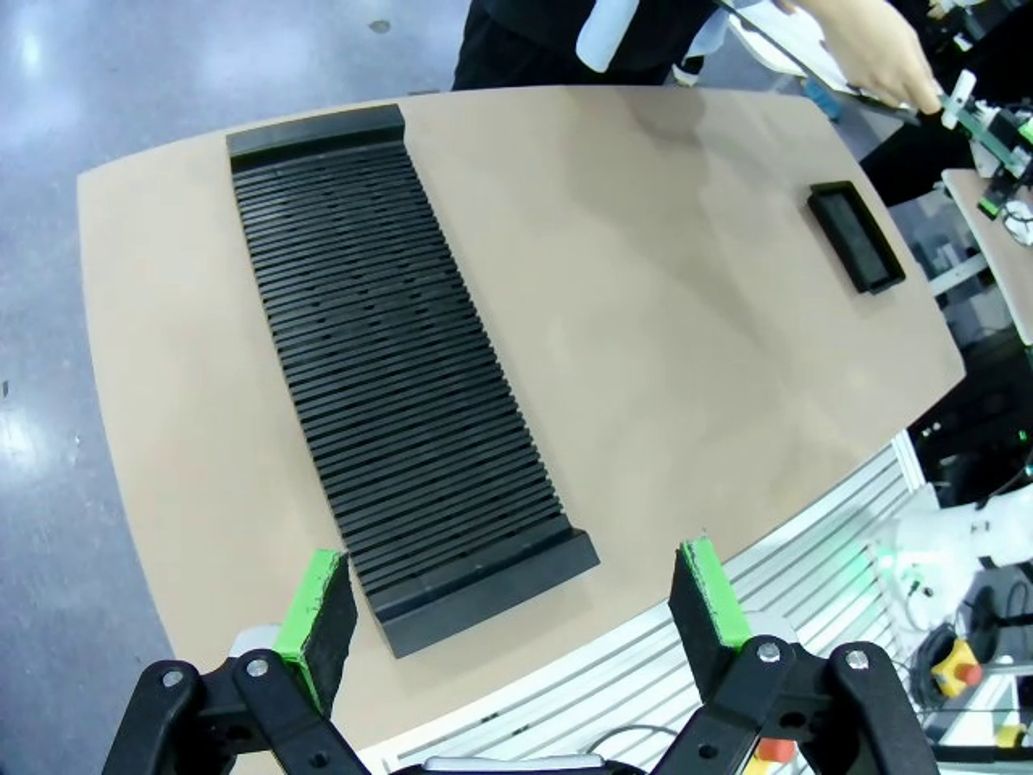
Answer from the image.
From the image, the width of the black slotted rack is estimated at 17.7 centimetres.
